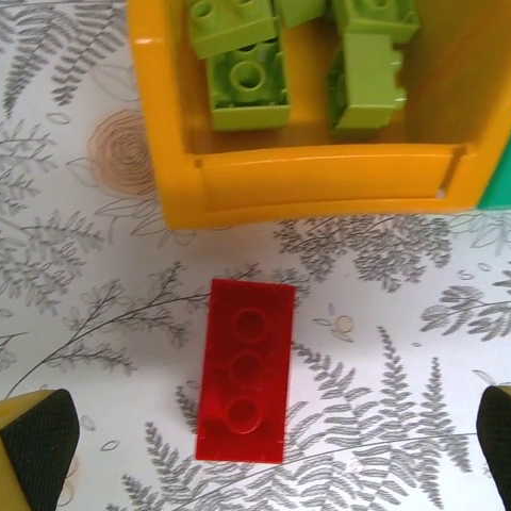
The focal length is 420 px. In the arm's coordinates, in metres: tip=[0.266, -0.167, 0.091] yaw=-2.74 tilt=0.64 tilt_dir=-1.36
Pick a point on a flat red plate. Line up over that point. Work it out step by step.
Flat red plate: at (244, 367)
Where the gripper would land: (253, 378)
Error right in the picture ≈ -0.003 m
Error up in the picture ≈ 0.003 m
Picture right, in the arm's axes = (cos(yaw), sin(yaw)) = (cos(-2.74), sin(-2.74)) = (-0.920, -0.391)
Picture up, in the arm's axes = (-sin(yaw), cos(yaw)) = (0.391, -0.920)
Move = error right × picture right + error up × picture up = -0.003 × (-0.920, -0.391) + 0.003 × (0.391, -0.920) = (0.004, -0.002) m
Goal = tip + move = (0.266, -0.167) + (0.004, -0.002) = (0.270, -0.169) m
Length of the move = √(0.004² + (-0.002)²) = 0.004 m
Already lined up (within 0.02 m)? 0.004 < 0.02, so yes
